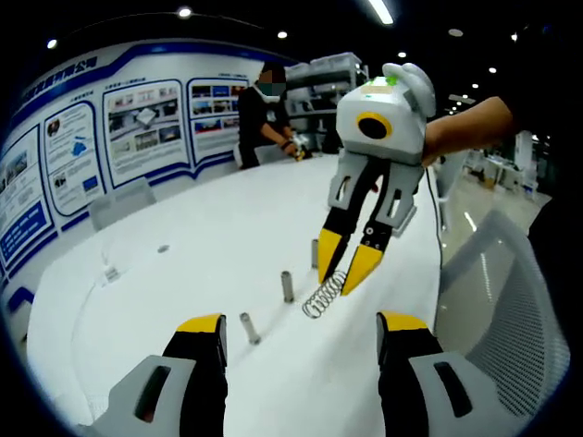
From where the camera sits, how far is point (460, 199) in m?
2.35

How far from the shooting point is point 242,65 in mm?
2111

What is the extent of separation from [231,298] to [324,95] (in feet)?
11.67

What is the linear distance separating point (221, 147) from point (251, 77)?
47.02 inches

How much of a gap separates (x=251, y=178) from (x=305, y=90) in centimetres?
278.4

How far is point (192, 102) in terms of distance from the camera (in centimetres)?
179.3

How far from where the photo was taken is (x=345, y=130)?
0.15 meters

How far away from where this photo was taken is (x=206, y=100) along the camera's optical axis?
1.93 m

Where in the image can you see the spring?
[320,295]

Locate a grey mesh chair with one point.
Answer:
[514, 303]

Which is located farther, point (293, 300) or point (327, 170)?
point (327, 170)

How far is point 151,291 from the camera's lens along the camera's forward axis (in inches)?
11.84

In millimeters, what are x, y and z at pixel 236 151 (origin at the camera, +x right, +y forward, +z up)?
(-715, 2368, 862)

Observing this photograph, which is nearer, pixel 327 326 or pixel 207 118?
pixel 327 326

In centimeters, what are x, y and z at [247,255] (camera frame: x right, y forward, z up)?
(-9.4, 40.6, -7.9)

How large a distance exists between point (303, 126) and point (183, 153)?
6.996 feet

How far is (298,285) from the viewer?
31.7cm

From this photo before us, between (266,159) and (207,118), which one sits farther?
(207,118)

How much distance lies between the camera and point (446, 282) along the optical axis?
0.904ft
